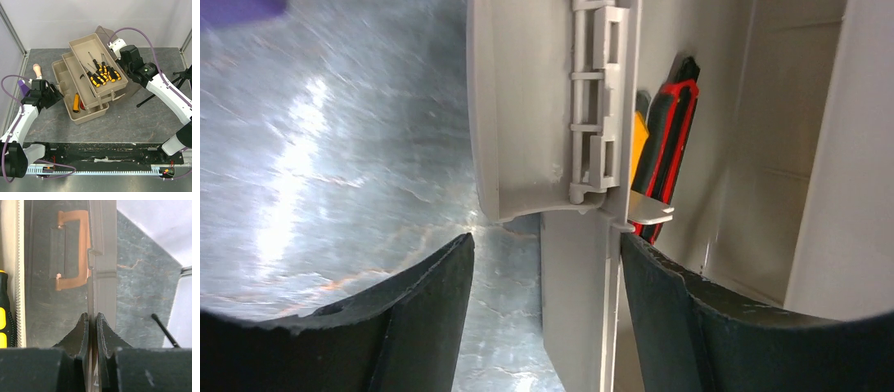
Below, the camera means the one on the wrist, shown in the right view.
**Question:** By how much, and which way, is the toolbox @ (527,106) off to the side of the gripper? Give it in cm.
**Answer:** left 0.7 cm

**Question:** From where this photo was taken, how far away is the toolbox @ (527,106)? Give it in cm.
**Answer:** about 13.3 cm

